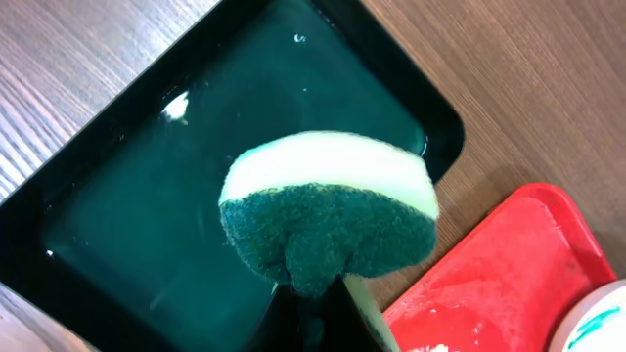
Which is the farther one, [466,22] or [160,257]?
[466,22]

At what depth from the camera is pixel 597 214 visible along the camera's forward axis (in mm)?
316

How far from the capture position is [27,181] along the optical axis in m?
0.169

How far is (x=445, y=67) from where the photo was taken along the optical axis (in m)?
0.272

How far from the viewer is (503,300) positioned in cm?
28.9

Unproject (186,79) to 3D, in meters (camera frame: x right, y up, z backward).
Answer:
(-0.089, 0.068, -0.220)

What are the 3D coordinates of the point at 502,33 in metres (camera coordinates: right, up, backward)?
(0.171, 0.130, -0.285)

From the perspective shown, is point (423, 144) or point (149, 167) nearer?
point (149, 167)

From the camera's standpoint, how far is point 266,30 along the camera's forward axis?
0.768 feet

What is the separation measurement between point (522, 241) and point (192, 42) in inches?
12.60

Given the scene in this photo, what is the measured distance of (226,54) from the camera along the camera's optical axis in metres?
0.228

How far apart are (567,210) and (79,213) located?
1.308 ft

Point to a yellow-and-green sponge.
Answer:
(328, 211)

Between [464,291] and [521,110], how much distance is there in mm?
174

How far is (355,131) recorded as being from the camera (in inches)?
9.89

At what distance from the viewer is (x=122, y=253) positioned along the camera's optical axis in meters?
0.215

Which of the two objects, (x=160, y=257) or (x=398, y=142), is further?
(x=398, y=142)

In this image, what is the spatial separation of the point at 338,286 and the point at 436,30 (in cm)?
26.3

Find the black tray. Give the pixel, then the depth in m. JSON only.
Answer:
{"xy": [116, 196], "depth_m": 0.214}
